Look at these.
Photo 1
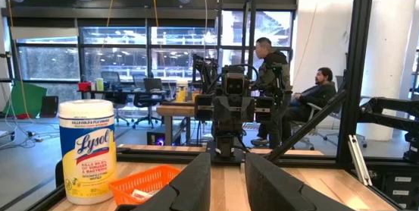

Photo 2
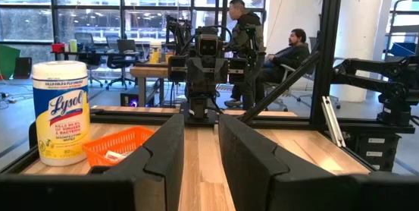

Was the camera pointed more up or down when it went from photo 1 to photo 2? down
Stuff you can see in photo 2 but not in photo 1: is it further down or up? down
